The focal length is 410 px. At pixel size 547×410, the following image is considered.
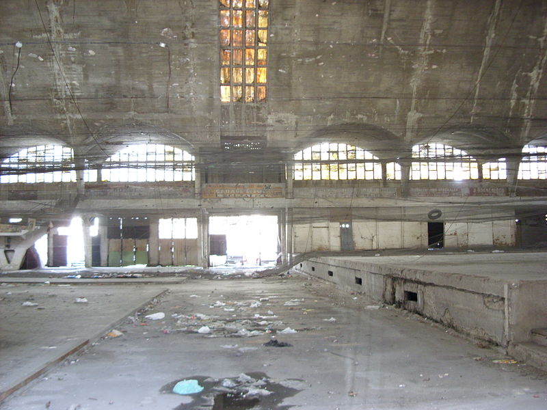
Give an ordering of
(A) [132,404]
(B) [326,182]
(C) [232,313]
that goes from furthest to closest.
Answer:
1. (B) [326,182]
2. (C) [232,313]
3. (A) [132,404]

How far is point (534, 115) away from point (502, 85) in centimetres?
252

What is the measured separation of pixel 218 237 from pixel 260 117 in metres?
7.66

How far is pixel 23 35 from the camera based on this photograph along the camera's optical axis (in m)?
16.2

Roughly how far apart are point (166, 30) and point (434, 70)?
442 inches

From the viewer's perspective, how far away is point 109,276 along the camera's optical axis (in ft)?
57.3

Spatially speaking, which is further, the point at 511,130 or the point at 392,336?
the point at 511,130

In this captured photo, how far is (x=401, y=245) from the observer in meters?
22.3

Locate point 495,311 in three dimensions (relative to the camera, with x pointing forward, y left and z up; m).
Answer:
(4.52, -2.43, -1.17)

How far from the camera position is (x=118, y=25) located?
16.2m

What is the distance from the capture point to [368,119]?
19.1 metres

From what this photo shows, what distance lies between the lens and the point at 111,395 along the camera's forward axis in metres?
3.42

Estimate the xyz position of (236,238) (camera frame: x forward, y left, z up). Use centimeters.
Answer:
(2319, 206, -190)

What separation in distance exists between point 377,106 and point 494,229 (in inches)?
371

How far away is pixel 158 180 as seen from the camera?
22312 mm

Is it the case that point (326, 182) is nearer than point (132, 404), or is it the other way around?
point (132, 404)

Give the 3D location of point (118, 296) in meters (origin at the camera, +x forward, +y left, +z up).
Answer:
(9.95, 3.74, -2.22)

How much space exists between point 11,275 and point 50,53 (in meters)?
9.16

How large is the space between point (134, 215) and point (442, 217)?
1413 cm

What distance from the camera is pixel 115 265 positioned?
22.5 meters

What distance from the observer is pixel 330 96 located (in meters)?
18.4

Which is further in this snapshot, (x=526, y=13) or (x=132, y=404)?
(x=526, y=13)

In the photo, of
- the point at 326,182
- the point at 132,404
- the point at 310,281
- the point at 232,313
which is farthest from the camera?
the point at 326,182
